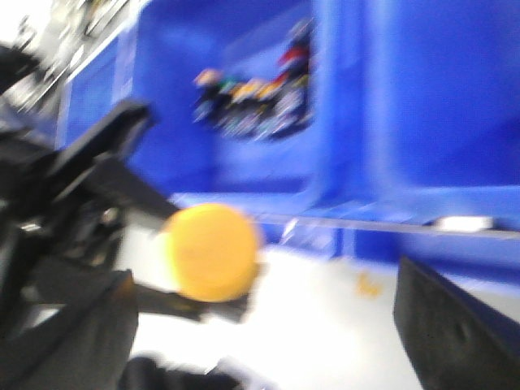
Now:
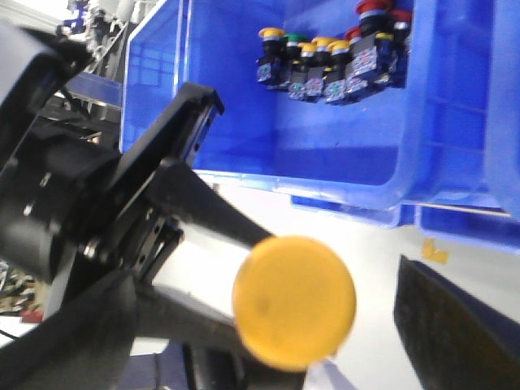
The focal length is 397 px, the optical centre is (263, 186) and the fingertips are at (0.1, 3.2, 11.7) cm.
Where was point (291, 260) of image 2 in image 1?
[205, 219]
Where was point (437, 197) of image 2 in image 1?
[347, 205]
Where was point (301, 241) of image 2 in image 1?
[215, 206]
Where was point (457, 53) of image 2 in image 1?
[354, 90]
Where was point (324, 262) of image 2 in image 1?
[233, 220]
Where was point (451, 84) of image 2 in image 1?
[348, 116]
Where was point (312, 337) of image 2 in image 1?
[225, 275]
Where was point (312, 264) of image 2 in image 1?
[223, 221]
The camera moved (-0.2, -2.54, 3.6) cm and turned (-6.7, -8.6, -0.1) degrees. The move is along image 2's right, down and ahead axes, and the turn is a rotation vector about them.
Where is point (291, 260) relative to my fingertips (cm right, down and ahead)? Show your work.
In image 1: (205, 219)
Lens distortion: small
Corrected for the turn = (205, 219) rotated by (6.7, 8.6, 0.1) degrees = (265, 172)
Parallax in y = 172 − 260 = -88 px
Pixels from centre = 172 − 186 = -14 px
Depth = (focal length × move down − pixels from centre × move ahead) / parallax = (397 × (-2.54) − (-14) × 3.6) / (-88) = (-1008.38 − (-50.4)) / (-88) = -957.98 / (-88) = 10.9 cm
Right of the camera = (x − centre x) × depth / focal length = (291 − 263) × 10.9 / 397 = 0.8 cm
Down from the camera = (y − centre y) × depth / focal length = (260 − 186) × 10.9 / 397 = 2.0 cm
From the fingertips = (right, down, depth) − fingertips = (0.8, 2.0, 10.9) − (0.1, 3.2, 11.7) = (0.7, -1.2, -0.8) cm
If I closed now, would that point be between the fingertips? maybe
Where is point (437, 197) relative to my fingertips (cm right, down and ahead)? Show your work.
In image 1: (347, 205)
Lens distortion: small
Corrected for the turn = (347, 205) rotated by (6.7, 8.6, 0.1) degrees = (412, 158)
Parallax in y = 158 − 197 = -39 px
Pixels from centre = 158 − 186 = -28 px
Depth = (focal length × move down − pixels from centre × move ahead) / parallax = (397 × (-2.54) − (-28) × 3.6) / (-39) = (-1008.38 − (-100.8)) / (-39) = -907.58 / (-39) = 23.3 cm
Right of the camera = (x − centre x) × depth / focal length = (437 − 263) × 23.3 / 397 = 10.2 cm
Down from the camera = (y − centre y) × depth / focal length = (197 − 186) × 23.3 / 397 = 0.6 cm
From the fingertips = (right, down, depth) − fingertips = (10.2, 0.6, 23.3) − (0.1, 3.2, 11.7) = (10.1, -2.6, 11.6) cm
If I closed now, would that point be between the fingertips? no
